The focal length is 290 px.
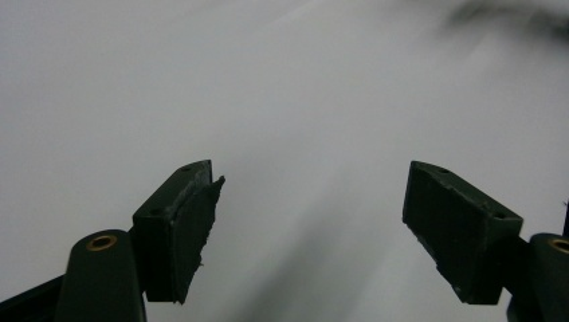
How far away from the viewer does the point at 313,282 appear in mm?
152

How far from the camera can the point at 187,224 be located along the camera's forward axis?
0.08 meters

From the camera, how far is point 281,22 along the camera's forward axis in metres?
0.28

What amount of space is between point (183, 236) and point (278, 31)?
245 millimetres

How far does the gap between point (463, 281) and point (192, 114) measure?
0.18 meters

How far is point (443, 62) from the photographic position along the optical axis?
0.27m

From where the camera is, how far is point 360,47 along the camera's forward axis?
0.27m

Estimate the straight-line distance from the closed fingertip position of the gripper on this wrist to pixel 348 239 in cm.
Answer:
7.1

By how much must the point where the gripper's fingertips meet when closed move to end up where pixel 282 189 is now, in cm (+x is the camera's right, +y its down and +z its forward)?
(-1.1, 1.0, 6.7)

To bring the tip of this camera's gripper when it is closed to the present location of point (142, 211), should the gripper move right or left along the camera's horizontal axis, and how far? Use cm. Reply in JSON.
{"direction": "left", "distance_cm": 4.3}

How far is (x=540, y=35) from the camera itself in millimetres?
317

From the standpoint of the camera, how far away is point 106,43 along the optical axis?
24.1cm

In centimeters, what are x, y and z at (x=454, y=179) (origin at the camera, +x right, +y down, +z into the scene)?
(5.0, 0.5, 8.5)

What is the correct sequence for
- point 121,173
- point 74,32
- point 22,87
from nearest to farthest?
point 121,173 < point 22,87 < point 74,32

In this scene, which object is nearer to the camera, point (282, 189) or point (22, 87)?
point (282, 189)

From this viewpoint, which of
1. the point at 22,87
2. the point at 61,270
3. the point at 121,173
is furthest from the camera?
the point at 22,87

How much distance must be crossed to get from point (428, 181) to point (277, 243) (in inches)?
3.78

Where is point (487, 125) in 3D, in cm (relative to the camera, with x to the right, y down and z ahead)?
(16.2, -2.9, 23.1)

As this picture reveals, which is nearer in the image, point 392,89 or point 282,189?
point 282,189

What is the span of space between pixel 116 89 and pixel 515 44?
38.2 cm

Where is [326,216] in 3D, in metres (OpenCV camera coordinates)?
(0.025, 0.033, 0.173)

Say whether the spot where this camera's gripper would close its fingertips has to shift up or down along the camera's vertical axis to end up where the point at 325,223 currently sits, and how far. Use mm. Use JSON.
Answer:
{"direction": "down", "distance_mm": 29}

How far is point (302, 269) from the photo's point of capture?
155 mm

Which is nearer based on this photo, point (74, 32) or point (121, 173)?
point (121, 173)

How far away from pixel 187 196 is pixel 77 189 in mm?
128

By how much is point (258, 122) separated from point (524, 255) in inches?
6.59

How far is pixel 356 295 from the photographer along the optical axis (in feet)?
0.49
